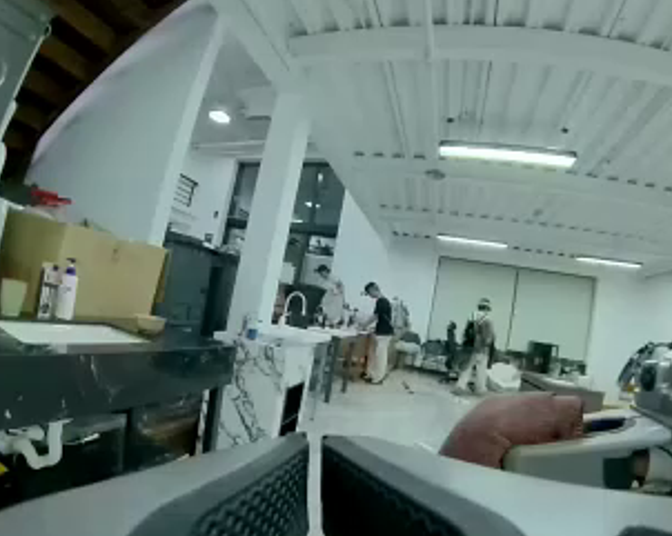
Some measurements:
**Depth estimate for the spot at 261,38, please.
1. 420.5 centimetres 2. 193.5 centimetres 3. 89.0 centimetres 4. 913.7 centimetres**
2

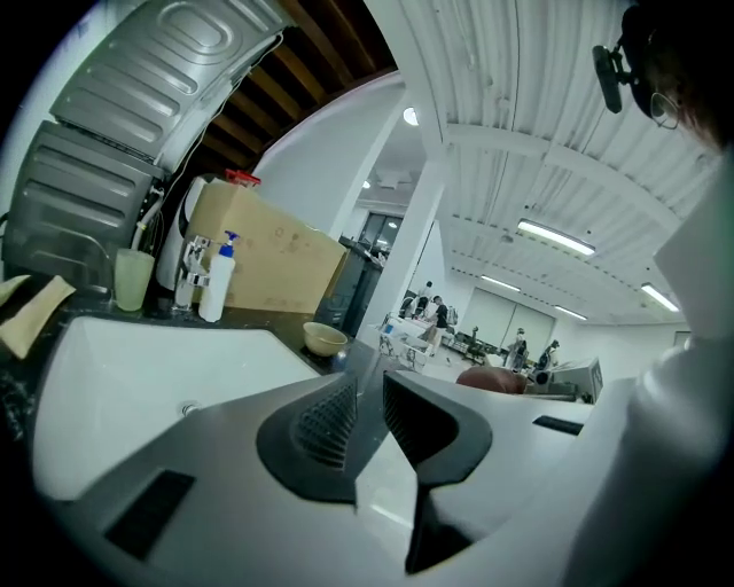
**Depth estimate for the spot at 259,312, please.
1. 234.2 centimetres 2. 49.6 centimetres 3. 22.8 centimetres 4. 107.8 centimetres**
2

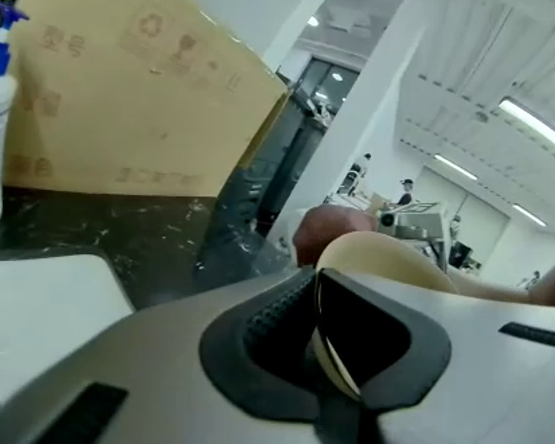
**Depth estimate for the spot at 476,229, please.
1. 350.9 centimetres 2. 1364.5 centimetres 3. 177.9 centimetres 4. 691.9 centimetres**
1

